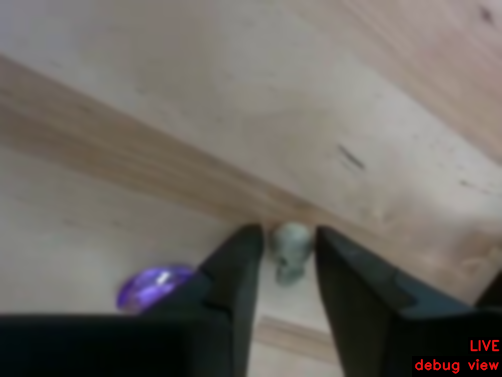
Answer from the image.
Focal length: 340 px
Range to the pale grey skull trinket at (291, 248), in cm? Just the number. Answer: 11
